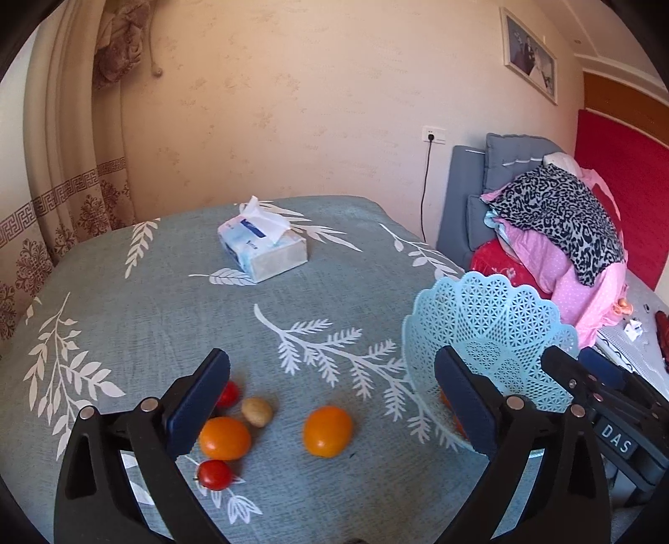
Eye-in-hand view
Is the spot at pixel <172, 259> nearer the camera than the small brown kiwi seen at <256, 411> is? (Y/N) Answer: N
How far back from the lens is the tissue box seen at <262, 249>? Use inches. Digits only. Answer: 13.0
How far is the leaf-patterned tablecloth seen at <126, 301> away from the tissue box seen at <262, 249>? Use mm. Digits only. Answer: 225
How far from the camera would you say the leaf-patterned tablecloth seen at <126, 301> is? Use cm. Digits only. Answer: 28.5
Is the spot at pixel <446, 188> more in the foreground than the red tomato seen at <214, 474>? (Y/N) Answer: N
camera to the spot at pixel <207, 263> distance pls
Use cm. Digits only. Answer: 37.3
